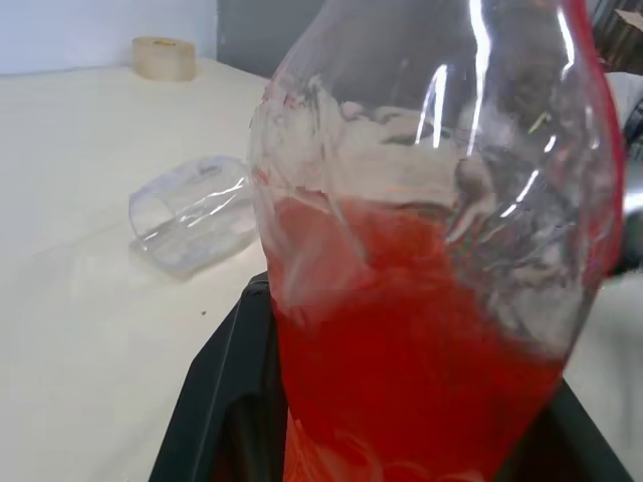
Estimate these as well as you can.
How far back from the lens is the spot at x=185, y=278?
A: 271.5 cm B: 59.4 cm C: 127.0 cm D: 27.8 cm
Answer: D
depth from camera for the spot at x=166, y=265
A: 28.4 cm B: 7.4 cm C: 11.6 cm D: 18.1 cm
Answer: A
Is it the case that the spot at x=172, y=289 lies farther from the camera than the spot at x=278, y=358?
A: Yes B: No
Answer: A
